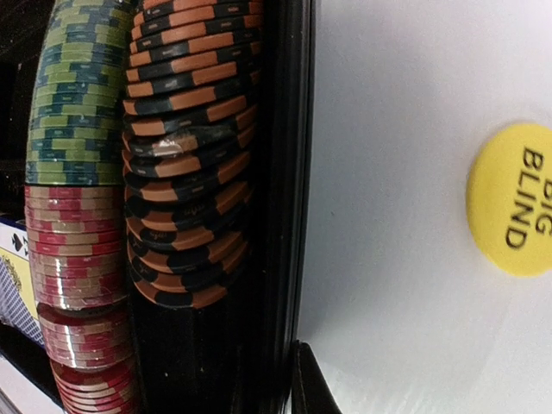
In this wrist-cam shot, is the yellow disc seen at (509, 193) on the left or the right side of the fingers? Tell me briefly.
Right, I think.
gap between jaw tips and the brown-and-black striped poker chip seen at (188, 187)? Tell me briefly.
Close to 68 mm.
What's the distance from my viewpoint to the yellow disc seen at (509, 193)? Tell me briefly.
It's roughly 72 mm from the lens.
